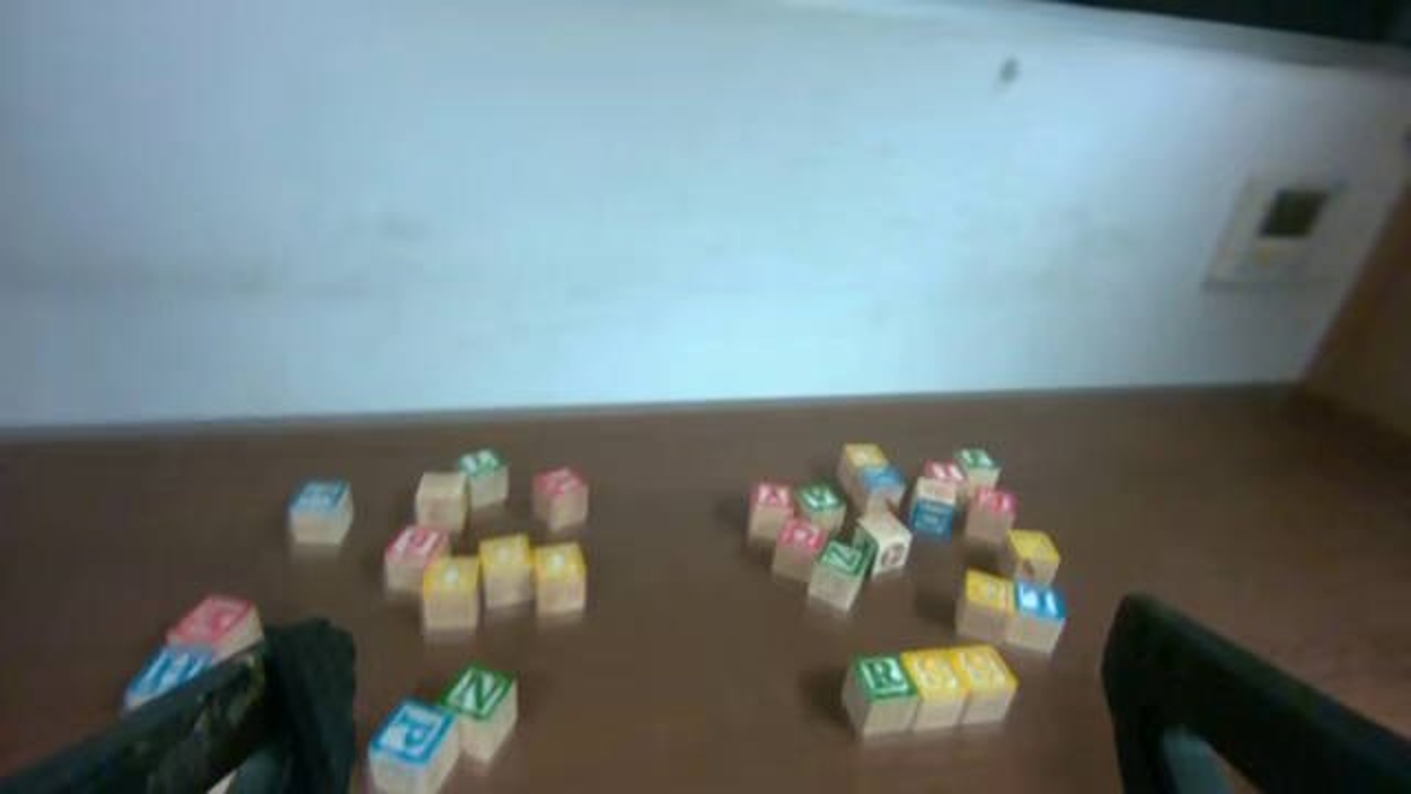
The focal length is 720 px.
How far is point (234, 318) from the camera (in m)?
0.577
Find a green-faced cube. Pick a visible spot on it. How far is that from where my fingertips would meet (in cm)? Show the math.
Where the fingertips would meet: at (699, 652), depth: about 9.5 cm
Green-faced cube: at (481, 695), depth: about 36.4 cm
Forward = object depth - fingertip depth = 36.4 - 9.5 = 26.9 cm
Right of the fingertips: about -11.4 cm
Down from the fingertips: about 11.8 cm
Distance = sqrt(forward^2 + right^2 + down^2) = sqrt(26.9^2 + (-11.4)^2 + 11.8^2) = 31.5 cm
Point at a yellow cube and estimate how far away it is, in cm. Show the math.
Pixel: (942, 691)
Edges: (931, 648), (941, 727)
Apparent size = sqrt((941 - 931)^2 + (727 - 648)^2) = 80 px
True size: about 4.3 cm
Depth = focal length * true size / apparent size = 720 * 4.3 / 80 = 38.7 cm
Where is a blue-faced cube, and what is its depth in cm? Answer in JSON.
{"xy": [413, 750], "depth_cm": 33.4}
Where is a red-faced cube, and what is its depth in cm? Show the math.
Pixel: (561, 488)
Edges: (561, 468), (561, 528)
Apparent size = 528 - 468 = 60 px
True size: about 4.4 cm
Depth = focal length * true size / apparent size = 720 * 4.4 / 60 = 52.8 cm
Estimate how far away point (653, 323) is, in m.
0.676
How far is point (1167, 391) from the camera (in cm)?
88.1
